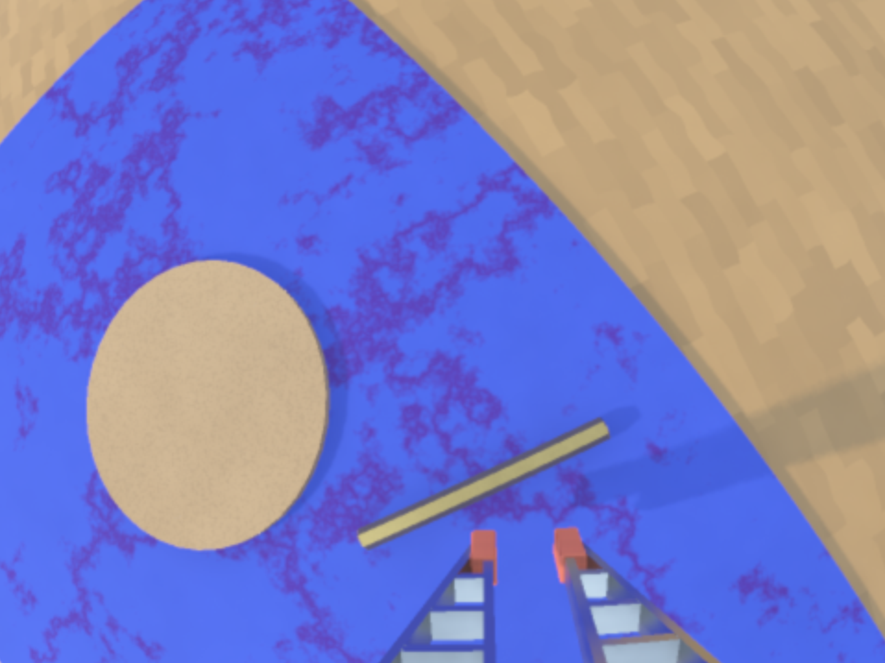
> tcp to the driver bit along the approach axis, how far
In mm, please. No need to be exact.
Looks like 15 millimetres.
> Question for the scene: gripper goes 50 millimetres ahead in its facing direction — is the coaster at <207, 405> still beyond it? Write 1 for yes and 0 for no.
0
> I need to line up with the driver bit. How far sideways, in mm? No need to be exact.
Probably 11 millimetres left.
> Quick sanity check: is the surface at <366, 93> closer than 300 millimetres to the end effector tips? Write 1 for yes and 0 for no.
1
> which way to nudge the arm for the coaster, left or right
Left, no doubt.
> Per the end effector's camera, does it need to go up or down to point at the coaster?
Move up in the image.
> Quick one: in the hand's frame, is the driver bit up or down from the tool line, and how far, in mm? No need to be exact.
12 millimetres up in the tool frame.
